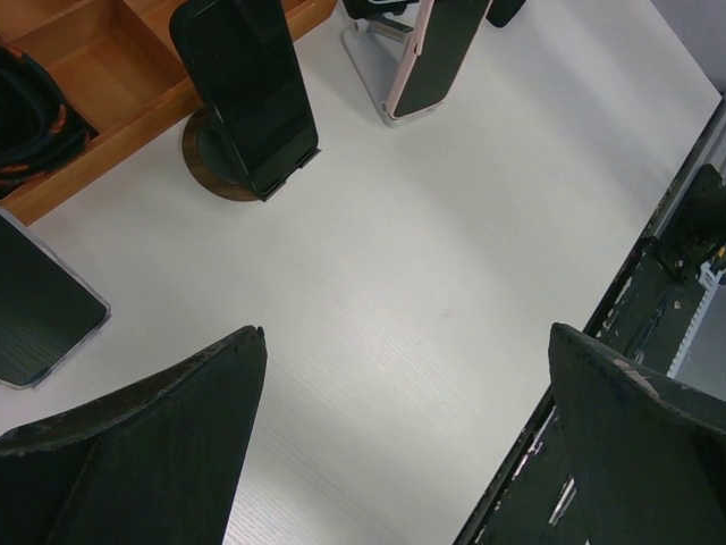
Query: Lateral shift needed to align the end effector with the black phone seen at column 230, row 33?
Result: Left 104 millimetres
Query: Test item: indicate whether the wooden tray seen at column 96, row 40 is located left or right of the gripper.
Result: Left
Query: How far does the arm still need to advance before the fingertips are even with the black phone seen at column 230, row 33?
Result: 217 millimetres
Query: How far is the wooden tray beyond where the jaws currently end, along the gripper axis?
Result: 317 millimetres
